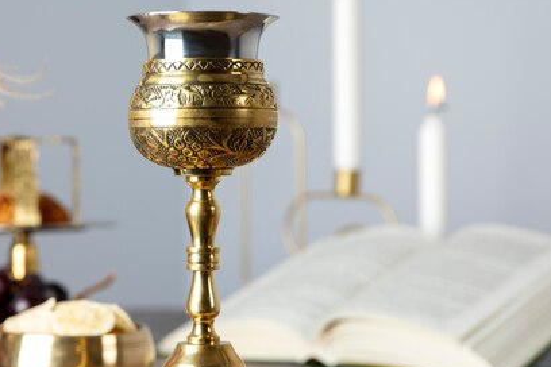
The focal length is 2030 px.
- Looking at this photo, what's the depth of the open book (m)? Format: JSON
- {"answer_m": 1.34}
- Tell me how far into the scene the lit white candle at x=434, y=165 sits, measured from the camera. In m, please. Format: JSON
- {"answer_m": 1.51}
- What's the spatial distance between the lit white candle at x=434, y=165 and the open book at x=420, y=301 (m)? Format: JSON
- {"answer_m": 0.20}
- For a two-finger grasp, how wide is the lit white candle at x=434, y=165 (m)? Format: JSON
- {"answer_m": 0.02}
